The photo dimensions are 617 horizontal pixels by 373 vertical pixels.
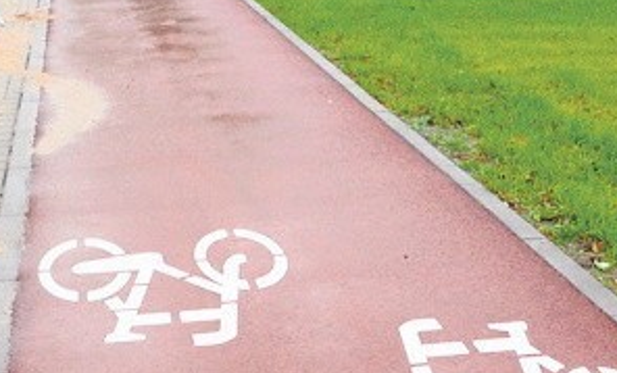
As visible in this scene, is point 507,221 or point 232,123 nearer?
point 507,221

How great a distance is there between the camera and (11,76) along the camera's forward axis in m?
11.8

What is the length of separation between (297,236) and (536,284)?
1.47 meters

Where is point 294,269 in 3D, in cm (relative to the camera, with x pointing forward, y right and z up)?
(631, -7, -43)

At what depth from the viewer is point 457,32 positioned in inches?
536

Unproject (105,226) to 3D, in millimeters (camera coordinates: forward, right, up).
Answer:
(7127, -1173, -227)

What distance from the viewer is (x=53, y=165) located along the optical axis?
334 inches

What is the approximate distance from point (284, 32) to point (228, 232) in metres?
7.21

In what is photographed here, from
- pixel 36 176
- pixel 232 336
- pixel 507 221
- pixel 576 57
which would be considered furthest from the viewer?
pixel 576 57

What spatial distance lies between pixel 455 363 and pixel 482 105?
5013 mm

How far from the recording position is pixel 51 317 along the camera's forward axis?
5821mm

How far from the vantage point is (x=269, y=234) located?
271 inches

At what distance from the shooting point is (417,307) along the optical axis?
577 cm

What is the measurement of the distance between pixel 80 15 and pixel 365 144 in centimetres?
805

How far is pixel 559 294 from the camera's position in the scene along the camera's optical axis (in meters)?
5.87

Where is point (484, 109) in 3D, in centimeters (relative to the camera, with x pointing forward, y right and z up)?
(968, 143, 62)

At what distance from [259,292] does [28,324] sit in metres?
1.10

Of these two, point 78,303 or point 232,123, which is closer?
point 78,303

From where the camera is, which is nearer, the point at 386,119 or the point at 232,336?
the point at 232,336

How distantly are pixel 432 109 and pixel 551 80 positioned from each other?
63.3 inches

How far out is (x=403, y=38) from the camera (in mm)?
13239

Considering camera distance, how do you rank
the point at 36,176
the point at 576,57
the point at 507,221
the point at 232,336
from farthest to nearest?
the point at 576,57 → the point at 36,176 → the point at 507,221 → the point at 232,336

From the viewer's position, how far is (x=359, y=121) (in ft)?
31.2
